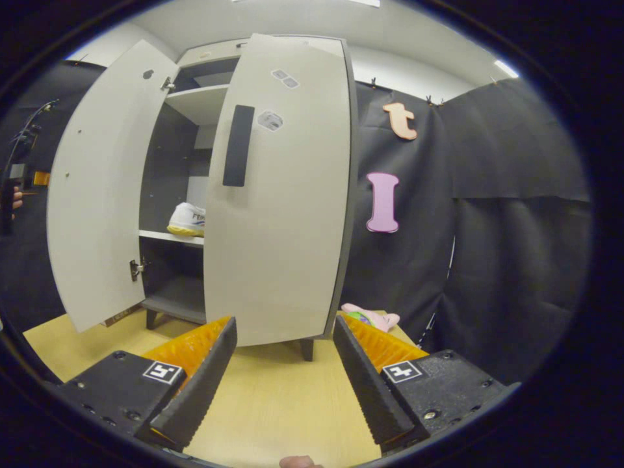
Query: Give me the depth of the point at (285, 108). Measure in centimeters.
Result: approximately 32.4 cm
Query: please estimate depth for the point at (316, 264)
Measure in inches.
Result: approximately 15.9 in
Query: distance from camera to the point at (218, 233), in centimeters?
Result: approximately 32.2 cm
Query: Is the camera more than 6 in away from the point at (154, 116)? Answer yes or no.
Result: yes
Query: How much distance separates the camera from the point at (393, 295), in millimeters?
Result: approximately 927 mm
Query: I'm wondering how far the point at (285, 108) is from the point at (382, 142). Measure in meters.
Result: approximately 0.651 m
